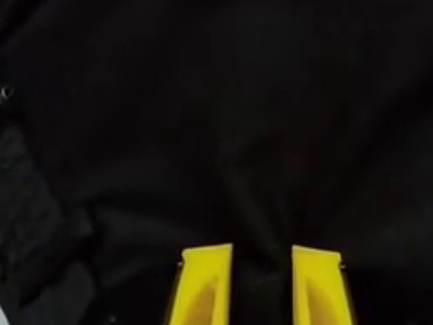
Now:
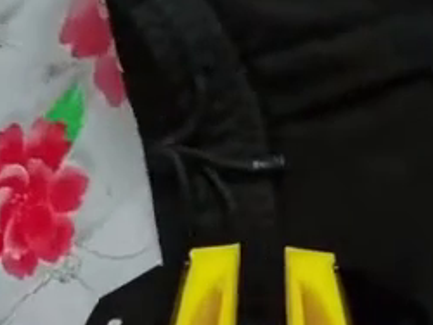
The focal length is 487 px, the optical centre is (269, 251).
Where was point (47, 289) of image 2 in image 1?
out of view
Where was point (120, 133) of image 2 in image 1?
out of view
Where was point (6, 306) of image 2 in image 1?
out of view
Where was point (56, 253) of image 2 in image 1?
out of view
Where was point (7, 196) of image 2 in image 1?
out of view
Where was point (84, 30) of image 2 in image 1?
out of view
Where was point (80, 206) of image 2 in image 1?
out of view
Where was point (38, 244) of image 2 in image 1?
out of view
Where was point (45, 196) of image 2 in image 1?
out of view
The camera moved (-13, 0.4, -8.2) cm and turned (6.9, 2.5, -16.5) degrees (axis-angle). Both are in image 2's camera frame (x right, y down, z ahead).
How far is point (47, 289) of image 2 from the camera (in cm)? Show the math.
In image 1: out of view, so can't triangulate
Depth by eye ≈ 35.3 cm
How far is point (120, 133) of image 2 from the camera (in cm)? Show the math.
In image 1: out of view, so can't triangulate
Depth by eye ≈ 34.1 cm
